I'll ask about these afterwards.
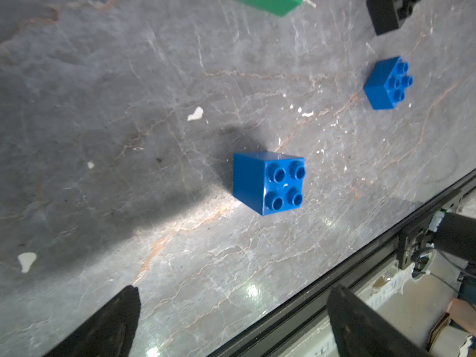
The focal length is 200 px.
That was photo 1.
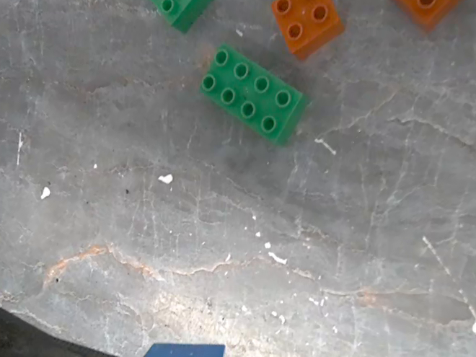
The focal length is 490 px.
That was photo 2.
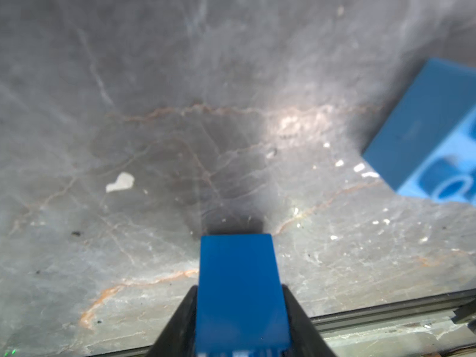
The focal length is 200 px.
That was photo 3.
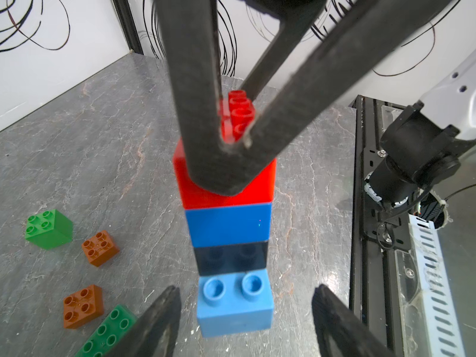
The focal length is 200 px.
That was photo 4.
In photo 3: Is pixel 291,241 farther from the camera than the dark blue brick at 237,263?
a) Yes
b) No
a)
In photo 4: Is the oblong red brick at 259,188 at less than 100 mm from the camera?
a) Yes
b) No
a)
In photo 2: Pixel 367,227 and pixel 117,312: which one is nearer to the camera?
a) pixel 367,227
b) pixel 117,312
a)
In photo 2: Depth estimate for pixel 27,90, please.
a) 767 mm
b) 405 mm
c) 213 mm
b)
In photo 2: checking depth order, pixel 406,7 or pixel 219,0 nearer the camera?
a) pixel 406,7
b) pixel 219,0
a)
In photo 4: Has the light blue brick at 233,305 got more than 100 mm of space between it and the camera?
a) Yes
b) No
b)
